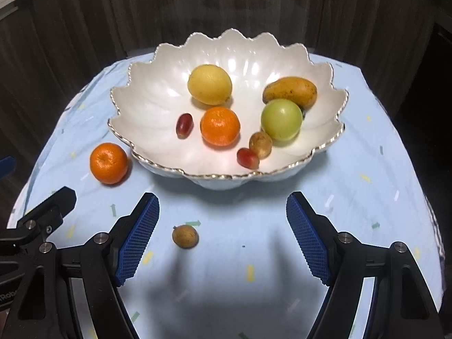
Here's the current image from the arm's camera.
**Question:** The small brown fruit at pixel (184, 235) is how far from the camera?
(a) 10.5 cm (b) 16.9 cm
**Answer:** b

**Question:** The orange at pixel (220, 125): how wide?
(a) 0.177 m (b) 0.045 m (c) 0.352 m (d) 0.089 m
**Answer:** b

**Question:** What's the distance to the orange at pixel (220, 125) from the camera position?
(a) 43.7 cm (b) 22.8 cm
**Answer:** b

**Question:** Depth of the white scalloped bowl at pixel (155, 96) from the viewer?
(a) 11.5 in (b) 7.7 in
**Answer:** a

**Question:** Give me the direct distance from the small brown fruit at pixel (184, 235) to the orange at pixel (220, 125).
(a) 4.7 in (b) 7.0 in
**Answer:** a

